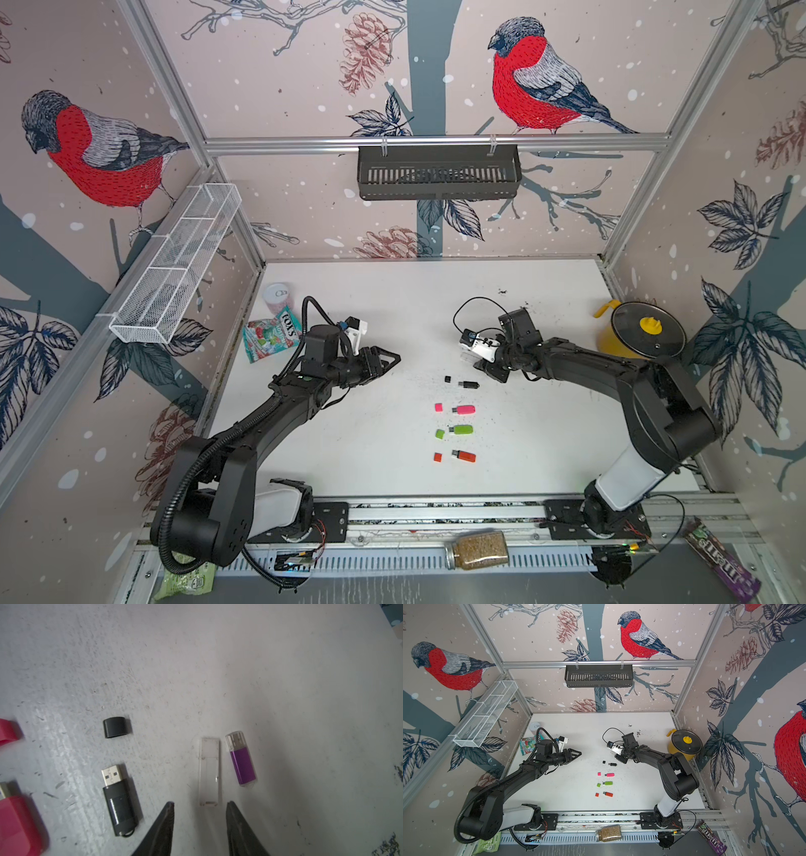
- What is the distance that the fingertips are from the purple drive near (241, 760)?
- 0.061 metres
